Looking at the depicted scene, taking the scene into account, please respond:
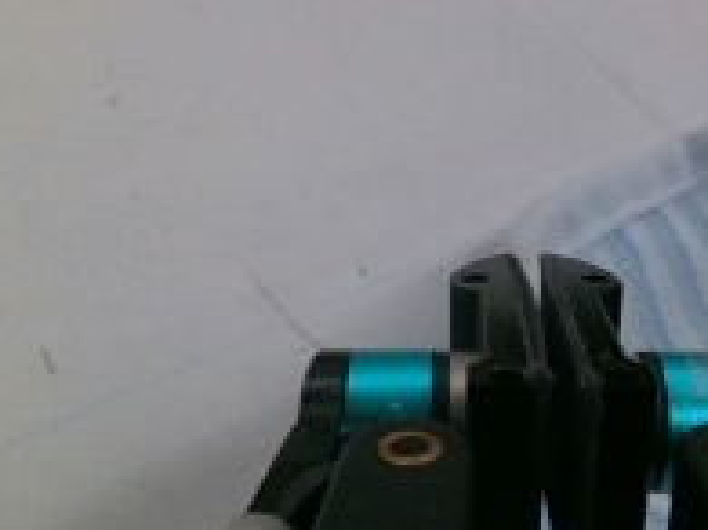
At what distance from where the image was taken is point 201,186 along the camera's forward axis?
18.2cm

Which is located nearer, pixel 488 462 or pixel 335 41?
pixel 488 462

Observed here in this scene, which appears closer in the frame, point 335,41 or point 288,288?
point 288,288

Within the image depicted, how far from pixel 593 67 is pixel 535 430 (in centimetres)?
20.0

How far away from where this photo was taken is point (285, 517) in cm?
7.1

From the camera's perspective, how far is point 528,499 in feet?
0.263

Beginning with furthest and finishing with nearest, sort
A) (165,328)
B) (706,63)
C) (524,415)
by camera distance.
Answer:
(706,63) → (165,328) → (524,415)

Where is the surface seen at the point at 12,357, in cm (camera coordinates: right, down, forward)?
(-6.0, 1.7, 14.7)

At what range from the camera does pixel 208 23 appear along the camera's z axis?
220 millimetres

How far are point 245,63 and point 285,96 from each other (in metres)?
0.014

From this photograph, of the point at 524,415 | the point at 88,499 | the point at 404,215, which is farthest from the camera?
the point at 404,215

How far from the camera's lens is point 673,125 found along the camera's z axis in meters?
0.243

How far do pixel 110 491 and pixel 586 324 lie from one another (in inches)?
3.44

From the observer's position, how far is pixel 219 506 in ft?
0.451

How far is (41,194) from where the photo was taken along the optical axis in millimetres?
171

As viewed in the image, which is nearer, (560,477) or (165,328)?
(560,477)

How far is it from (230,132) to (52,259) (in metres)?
0.054

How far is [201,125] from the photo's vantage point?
194 mm

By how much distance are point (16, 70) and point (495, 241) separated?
0.118 meters

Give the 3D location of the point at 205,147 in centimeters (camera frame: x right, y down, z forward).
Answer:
(-3.4, -2.7, 19.0)

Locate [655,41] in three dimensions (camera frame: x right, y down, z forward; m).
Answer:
(0.108, -0.080, 0.273)

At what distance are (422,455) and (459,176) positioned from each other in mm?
141

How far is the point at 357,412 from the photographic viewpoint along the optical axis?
0.276 feet
